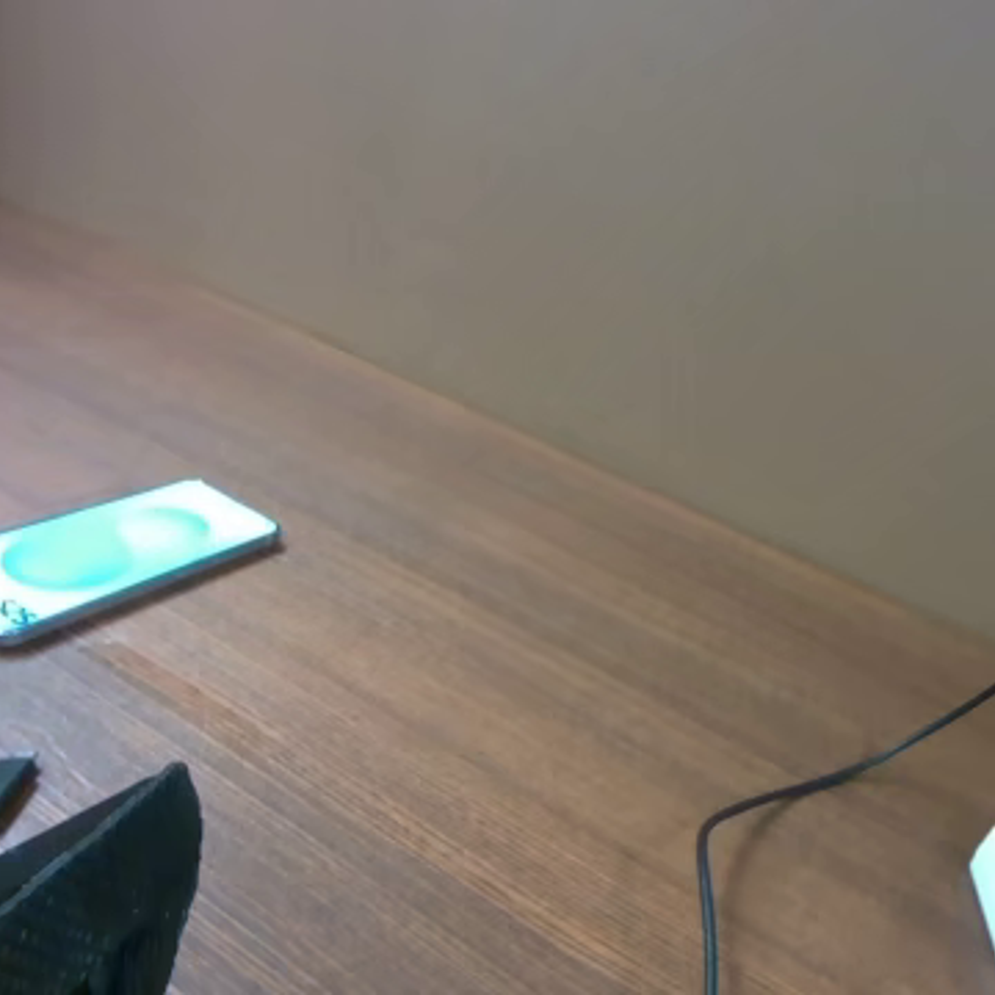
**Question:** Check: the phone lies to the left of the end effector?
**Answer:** Yes.

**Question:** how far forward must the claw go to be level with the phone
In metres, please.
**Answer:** 0.251

